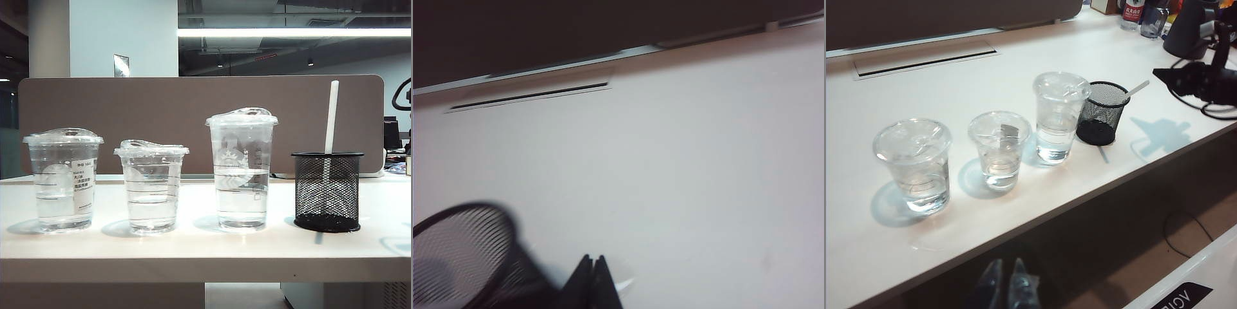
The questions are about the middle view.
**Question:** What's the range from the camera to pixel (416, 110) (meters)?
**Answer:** 0.701 m.

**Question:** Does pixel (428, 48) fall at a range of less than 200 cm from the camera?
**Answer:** Yep.

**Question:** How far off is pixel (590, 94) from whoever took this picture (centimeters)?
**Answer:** 53.9 cm.

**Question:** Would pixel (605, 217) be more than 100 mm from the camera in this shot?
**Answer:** Yep.

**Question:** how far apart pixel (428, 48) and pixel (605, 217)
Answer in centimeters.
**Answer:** 68.4 cm.

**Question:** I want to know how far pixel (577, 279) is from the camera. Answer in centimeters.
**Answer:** 8.4 cm.

